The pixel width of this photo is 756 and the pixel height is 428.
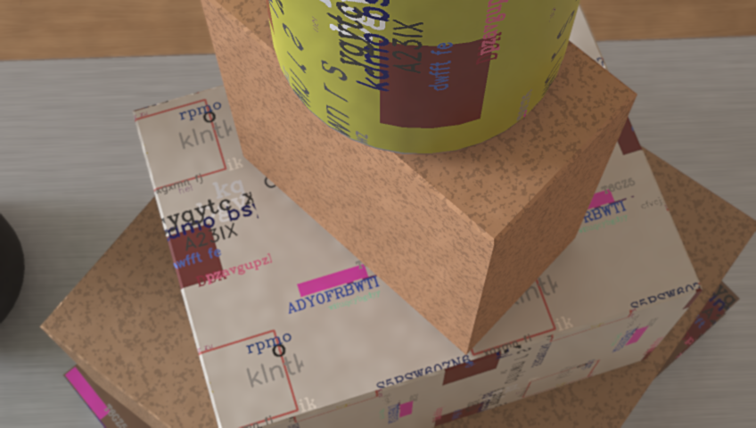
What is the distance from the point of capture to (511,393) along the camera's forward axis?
0.42 m

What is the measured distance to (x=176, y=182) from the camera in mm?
372

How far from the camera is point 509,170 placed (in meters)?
0.27

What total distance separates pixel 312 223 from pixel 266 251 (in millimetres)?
16

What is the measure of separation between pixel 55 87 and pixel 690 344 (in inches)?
12.99

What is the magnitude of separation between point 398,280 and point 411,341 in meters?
0.02

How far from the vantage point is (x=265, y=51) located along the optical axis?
27.9 cm

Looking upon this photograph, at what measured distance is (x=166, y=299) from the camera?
447mm

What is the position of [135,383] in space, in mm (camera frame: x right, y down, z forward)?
(-86, 60, 437)

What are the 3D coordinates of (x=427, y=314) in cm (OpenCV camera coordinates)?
(1.4, 2.8, 35.0)

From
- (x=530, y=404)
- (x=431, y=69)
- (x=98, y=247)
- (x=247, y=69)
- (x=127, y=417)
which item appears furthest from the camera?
(x=98, y=247)

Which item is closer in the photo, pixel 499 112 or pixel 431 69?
pixel 431 69

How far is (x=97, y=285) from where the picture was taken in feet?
1.48

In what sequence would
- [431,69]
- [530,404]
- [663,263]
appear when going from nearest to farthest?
1. [431,69]
2. [663,263]
3. [530,404]

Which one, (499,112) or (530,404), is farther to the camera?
(530,404)

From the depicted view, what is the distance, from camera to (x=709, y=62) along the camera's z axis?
614mm

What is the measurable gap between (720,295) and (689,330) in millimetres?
22

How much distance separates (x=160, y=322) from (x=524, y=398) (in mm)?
133

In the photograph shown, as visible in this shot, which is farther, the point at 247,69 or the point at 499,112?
the point at 247,69

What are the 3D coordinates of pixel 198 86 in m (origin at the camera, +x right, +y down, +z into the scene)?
(-0.089, -0.063, 0.611)

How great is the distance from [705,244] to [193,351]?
191 mm

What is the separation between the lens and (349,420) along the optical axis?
373 millimetres

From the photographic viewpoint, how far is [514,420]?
431mm
